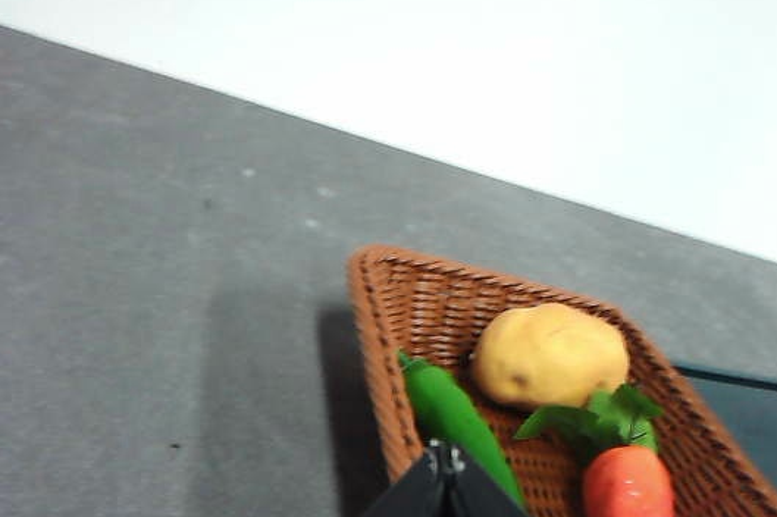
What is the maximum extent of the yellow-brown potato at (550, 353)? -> 0.088 m.
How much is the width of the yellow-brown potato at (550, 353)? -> 0.056 m.
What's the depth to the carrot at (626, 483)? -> 0.304 m.
